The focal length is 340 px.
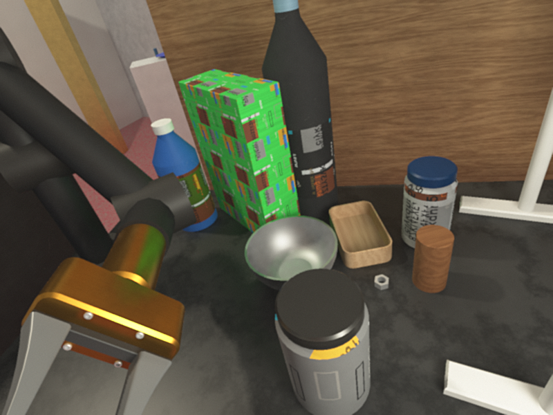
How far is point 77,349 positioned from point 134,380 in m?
0.050

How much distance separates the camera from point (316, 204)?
54.1cm

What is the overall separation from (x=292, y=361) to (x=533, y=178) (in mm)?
394

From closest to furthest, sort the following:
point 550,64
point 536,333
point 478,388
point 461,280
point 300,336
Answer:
1. point 300,336
2. point 478,388
3. point 536,333
4. point 461,280
5. point 550,64

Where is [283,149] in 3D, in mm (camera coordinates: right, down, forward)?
(9, -77, 455)

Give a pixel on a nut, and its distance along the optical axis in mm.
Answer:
(381, 285), 416 mm

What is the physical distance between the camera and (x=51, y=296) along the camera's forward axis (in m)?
0.202

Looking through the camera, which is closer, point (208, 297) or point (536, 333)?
point (536, 333)

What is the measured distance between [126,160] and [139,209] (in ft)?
0.258

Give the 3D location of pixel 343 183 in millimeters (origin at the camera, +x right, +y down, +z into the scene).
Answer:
(184, -66, 944)

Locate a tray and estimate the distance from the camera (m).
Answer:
[360, 234], 0.502 m

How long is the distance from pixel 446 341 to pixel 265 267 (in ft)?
0.757

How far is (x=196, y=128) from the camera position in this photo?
526 mm

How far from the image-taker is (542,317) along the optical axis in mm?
358

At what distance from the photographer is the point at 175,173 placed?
1.695ft

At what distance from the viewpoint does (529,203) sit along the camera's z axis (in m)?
0.461

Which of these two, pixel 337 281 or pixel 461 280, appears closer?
pixel 337 281

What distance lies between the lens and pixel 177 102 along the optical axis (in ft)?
7.115

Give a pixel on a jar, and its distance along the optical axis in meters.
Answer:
[428, 195], 0.402 meters

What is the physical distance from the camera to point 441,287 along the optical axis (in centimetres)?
40.1
